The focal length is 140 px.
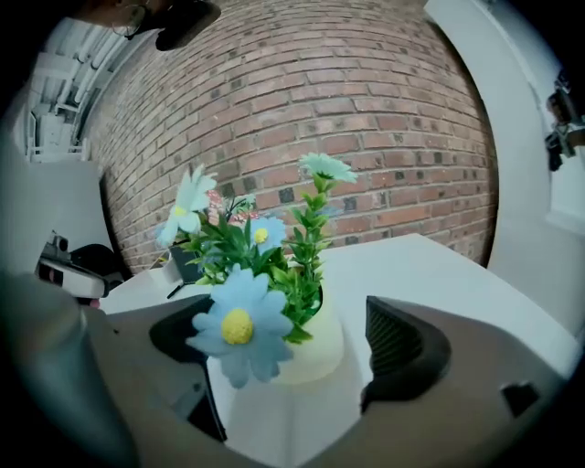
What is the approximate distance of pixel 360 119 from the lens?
30.7 cm

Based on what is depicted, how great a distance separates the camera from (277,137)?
1.136ft

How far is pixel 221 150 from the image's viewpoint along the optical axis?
0.367 meters

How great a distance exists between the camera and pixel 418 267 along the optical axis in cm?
20.2

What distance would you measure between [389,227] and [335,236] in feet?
0.581

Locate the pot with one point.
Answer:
[315,344]

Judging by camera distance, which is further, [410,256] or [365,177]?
[365,177]

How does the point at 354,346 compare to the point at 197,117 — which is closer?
the point at 354,346

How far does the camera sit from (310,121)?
1.066 feet

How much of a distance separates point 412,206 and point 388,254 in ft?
0.725

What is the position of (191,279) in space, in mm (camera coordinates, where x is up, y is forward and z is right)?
(-130, 318, -278)

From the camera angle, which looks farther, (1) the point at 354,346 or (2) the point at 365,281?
(2) the point at 365,281

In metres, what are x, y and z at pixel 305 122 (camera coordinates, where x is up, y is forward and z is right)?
(0.306, 0.328, 0.036)

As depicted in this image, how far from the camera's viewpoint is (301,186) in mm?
377

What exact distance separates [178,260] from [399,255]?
21.44 inches

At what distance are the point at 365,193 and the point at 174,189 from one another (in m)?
0.660

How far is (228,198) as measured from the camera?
1.332ft

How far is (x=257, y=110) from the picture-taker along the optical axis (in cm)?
32.5
